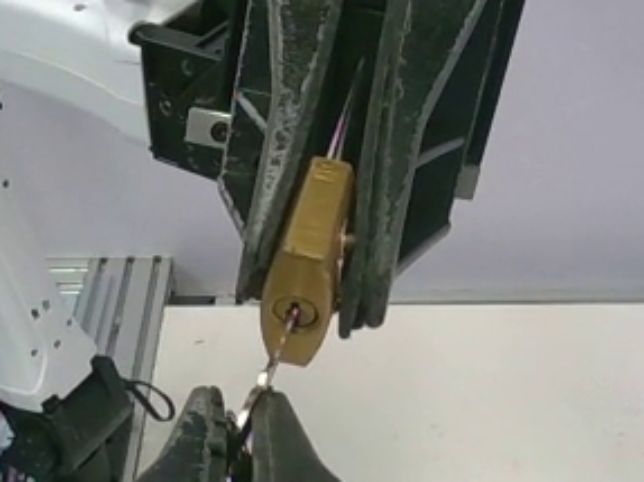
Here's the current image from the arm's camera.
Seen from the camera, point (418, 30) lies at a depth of 7.3 in.
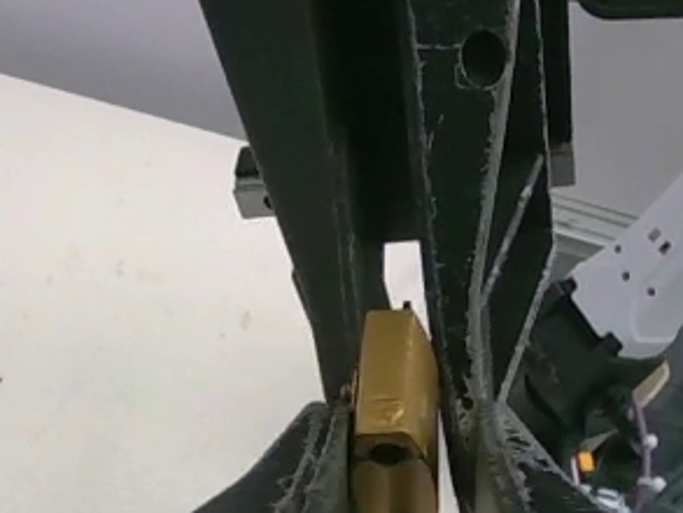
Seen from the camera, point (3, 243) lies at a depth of 25.2 in.
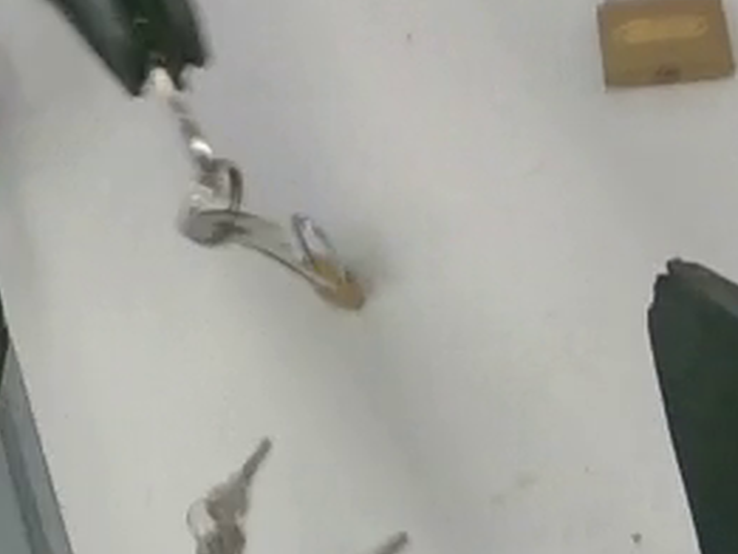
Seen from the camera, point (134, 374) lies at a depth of 22.3 in.
